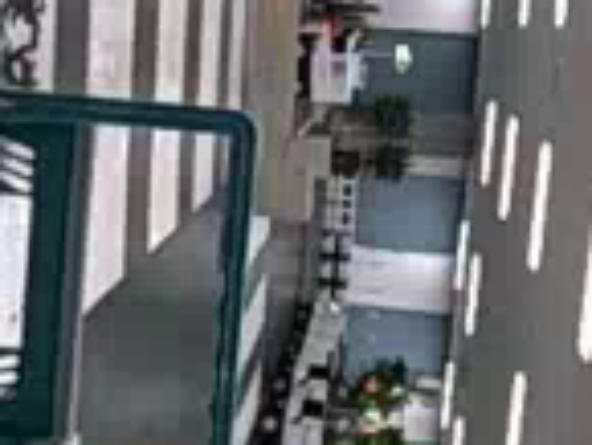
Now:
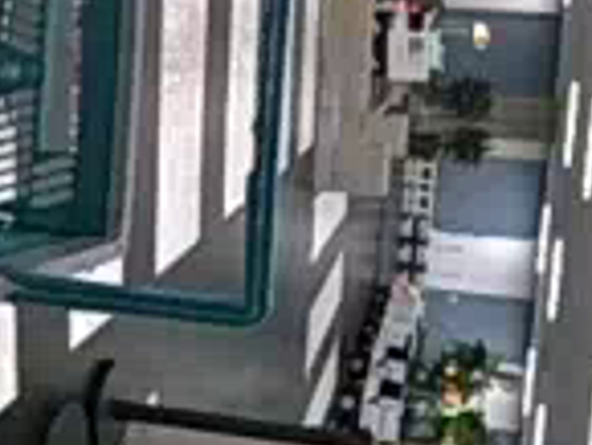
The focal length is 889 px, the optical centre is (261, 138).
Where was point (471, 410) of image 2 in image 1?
[391, 426]
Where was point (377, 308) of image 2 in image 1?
[300, 326]
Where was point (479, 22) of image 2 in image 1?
[401, 43]
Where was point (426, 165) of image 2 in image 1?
[348, 182]
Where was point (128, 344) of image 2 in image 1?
hidden
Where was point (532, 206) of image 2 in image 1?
[451, 222]
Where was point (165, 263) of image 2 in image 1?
[89, 302]
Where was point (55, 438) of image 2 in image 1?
out of view
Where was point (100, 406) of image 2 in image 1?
out of view
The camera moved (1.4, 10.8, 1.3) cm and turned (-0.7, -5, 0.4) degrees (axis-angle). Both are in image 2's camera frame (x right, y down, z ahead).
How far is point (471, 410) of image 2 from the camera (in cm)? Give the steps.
In image 1: (391, 426)
Lens distortion: small
With the camera's turn undone = (391, 426) rotated by (0.7, 5, -0.4) degrees = (473, 418)
Parallax in y = 418 − 410 = 8 px, too small to triangulate
Depth ≈ 1025.4 cm
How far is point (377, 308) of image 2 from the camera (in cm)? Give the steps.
In image 1: (300, 326)
Lens distortion: small
With the camera's turn undone = (300, 326) rotated by (0.7, 5, -0.4) degrees = (379, 316)
Parallax in y = 316 − 308 = 8 px, too small to triangulate
Depth ≈ 1207.2 cm
